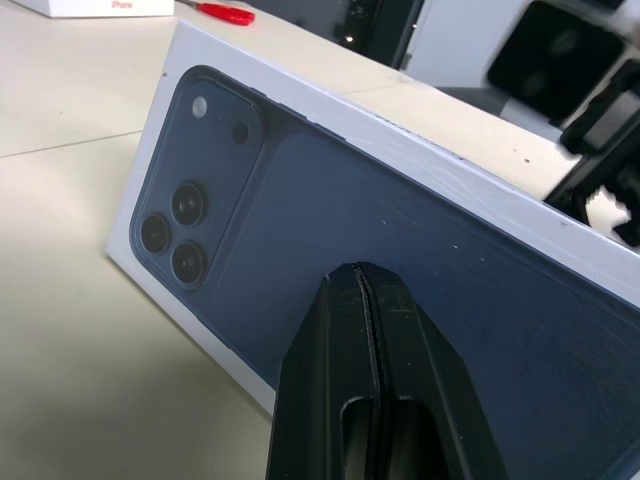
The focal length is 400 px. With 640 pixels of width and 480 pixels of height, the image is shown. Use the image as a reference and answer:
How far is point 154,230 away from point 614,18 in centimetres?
18.7

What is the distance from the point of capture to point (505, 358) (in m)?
0.09

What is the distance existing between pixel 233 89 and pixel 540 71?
123 millimetres

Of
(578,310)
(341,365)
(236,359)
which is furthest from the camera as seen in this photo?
(236,359)

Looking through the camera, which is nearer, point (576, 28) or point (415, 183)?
point (415, 183)

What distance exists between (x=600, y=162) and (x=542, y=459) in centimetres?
10.2

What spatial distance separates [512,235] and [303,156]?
5.8 cm

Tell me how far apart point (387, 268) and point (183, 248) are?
74mm

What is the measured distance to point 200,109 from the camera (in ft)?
0.42

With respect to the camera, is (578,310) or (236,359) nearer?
(578,310)

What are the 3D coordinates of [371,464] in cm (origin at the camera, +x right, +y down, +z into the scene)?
(0.8, 3.5, 6.1)

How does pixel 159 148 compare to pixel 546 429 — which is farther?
pixel 159 148

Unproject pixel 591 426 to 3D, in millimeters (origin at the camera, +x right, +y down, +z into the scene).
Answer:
(62, 42, 88)

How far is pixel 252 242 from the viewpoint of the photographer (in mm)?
122

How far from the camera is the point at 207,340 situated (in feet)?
0.45

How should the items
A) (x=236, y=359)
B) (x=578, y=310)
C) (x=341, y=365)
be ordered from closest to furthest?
(x=341, y=365)
(x=578, y=310)
(x=236, y=359)

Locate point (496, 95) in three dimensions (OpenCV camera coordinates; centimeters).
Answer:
(7.7, -6.4, 16.9)

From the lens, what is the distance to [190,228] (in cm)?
13.5

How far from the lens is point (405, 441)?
0.193 ft

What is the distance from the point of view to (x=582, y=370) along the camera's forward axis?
0.09 metres

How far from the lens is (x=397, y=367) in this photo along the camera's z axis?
0.06 m

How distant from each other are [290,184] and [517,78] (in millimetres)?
114

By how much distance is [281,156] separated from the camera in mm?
116
